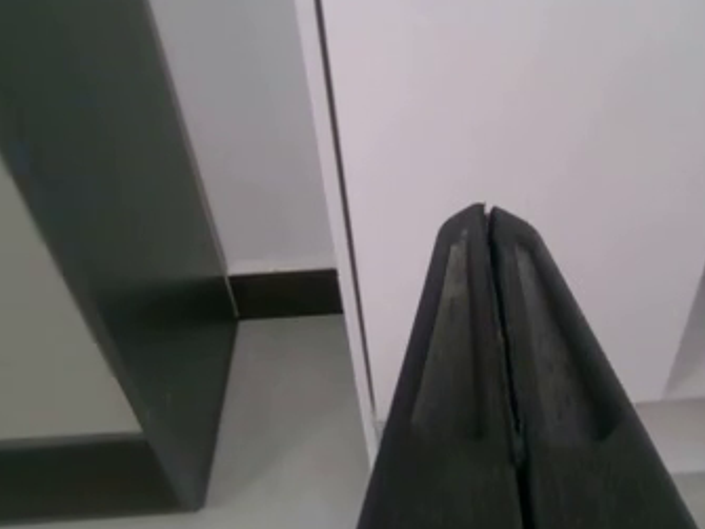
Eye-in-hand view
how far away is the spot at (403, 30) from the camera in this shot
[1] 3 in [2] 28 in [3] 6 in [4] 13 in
[4] 13 in

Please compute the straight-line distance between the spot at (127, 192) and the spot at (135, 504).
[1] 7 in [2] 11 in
[2] 11 in

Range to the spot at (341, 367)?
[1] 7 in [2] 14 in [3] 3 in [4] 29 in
[4] 29 in

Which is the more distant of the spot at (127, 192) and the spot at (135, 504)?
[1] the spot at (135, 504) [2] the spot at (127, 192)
[1] the spot at (135, 504)

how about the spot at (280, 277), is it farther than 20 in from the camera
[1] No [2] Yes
[2] Yes

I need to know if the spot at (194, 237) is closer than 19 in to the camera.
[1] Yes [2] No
[2] No

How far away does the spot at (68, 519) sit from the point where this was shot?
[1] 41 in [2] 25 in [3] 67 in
[2] 25 in

